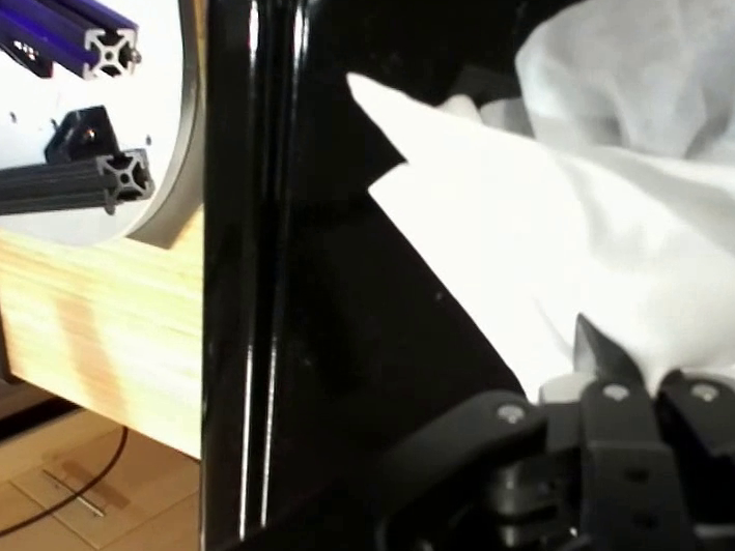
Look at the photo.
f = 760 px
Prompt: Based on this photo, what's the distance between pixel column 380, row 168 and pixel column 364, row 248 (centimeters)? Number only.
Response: 2.4

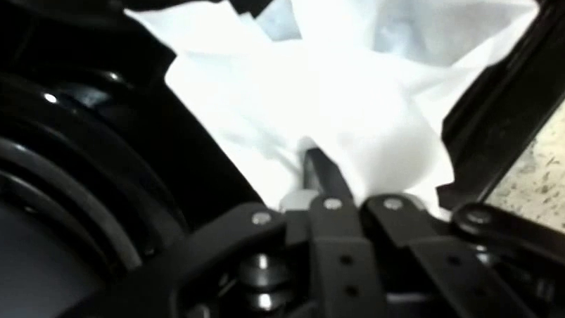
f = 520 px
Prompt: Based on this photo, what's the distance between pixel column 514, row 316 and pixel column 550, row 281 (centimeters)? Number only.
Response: 3.3

